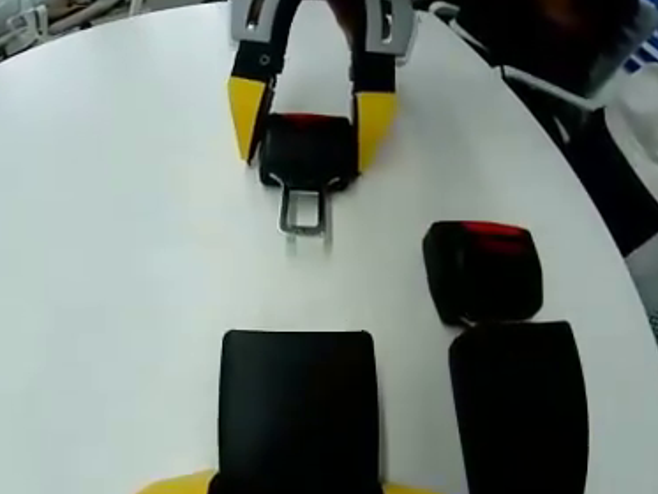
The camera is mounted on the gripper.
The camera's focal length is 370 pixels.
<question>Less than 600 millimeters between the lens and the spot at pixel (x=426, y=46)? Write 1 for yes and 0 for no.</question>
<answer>1</answer>
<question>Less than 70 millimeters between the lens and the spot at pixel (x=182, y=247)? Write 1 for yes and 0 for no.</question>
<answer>0</answer>
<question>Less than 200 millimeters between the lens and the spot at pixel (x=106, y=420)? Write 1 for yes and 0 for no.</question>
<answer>1</answer>
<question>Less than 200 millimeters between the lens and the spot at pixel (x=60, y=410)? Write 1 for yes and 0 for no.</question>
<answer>1</answer>
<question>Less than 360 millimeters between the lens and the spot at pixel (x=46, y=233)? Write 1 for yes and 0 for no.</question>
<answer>1</answer>
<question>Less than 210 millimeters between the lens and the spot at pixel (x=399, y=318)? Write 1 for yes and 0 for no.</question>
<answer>1</answer>
